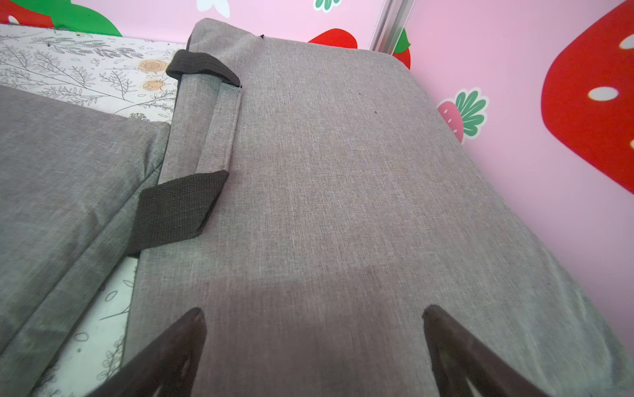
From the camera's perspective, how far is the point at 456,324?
0.081 meters

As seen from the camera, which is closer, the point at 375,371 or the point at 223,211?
the point at 375,371

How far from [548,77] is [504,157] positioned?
84 mm

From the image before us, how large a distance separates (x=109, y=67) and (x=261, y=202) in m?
0.282

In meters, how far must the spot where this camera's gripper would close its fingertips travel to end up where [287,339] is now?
0.036

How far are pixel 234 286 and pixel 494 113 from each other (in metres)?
0.356

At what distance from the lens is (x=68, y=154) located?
0.148 metres

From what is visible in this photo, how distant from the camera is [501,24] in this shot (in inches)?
11.14

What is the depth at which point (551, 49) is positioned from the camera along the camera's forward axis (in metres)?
0.233

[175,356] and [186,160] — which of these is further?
[186,160]

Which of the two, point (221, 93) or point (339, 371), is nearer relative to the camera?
point (339, 371)

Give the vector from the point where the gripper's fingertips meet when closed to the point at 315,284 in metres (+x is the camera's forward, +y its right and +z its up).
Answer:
(0.040, 0.001, 0.001)

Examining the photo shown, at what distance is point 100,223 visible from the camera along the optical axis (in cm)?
13.3

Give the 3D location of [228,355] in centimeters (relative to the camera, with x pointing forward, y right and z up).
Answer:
(11.2, -4.3, -7.4)

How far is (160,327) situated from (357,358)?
0.341 ft

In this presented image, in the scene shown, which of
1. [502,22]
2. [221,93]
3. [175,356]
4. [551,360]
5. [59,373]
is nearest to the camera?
[175,356]

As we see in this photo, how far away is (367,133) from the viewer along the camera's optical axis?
0.237 meters

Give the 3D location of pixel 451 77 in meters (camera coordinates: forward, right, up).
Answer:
(0.356, 0.221, 0.178)

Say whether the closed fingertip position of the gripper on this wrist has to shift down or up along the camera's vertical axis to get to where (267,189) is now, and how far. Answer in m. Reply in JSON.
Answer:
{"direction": "up", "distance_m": 0.056}

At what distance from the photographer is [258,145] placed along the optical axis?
7.47 inches

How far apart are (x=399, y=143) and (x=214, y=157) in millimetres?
187

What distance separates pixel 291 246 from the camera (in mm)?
146

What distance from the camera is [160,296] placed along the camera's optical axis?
0.390ft

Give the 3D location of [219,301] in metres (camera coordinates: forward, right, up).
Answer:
(0.123, -0.052, -0.054)

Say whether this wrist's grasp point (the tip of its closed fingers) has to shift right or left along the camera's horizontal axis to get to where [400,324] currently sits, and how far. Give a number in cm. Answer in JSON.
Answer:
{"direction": "right", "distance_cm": 5.3}

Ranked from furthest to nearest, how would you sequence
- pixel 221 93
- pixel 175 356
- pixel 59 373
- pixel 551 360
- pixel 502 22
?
pixel 502 22
pixel 221 93
pixel 551 360
pixel 59 373
pixel 175 356

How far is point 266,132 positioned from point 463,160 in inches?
8.96
